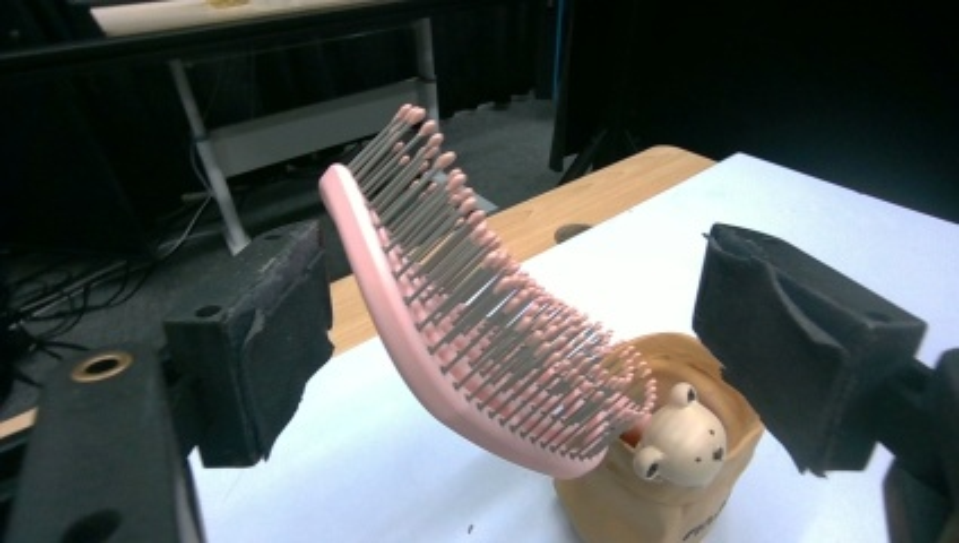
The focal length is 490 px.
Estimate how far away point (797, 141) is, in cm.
101.7
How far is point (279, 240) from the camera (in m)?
0.09
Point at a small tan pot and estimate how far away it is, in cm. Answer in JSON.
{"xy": [625, 507], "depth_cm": 19.4}
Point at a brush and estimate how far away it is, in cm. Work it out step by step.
Location: (516, 369)
Edge pixels: (399, 372), (520, 265)
Apparent size = sqrt((520 - 399)^2 + (372 - 265)^2) = 162 px
Physical size ≈ 3.4 cm
Depth = focal length * physical size / apparent size = 490 * 3.4 / 162 = 10.3 cm
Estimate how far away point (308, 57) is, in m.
1.66
